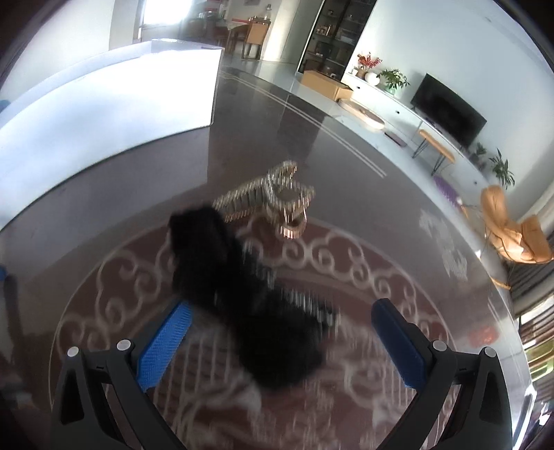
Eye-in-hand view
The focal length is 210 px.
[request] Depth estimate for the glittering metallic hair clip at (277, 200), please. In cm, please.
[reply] 14.0 cm
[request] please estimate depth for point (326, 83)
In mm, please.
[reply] 2044 mm
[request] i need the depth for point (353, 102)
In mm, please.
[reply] 2151 mm
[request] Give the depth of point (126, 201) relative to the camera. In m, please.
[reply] 0.140 m
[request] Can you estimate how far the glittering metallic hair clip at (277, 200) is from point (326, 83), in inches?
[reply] 106.4 in
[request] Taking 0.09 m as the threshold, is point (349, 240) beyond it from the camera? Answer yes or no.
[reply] yes
